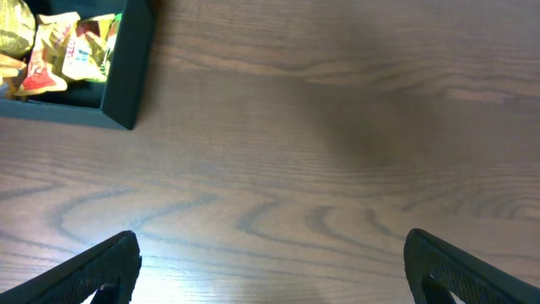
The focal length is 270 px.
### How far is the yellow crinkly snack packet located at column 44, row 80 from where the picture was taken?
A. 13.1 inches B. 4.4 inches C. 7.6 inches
A

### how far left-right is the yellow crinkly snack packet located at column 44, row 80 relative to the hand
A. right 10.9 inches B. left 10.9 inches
B

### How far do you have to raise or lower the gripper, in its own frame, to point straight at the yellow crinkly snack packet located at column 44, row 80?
Up 0.5 inches.

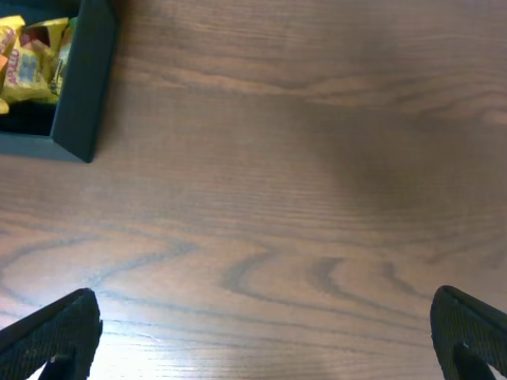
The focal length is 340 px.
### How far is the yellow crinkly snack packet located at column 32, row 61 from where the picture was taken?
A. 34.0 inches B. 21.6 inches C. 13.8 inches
C

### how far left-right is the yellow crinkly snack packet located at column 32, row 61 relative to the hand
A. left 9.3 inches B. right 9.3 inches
A

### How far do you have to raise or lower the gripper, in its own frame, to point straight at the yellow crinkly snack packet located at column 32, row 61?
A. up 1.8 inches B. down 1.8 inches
A

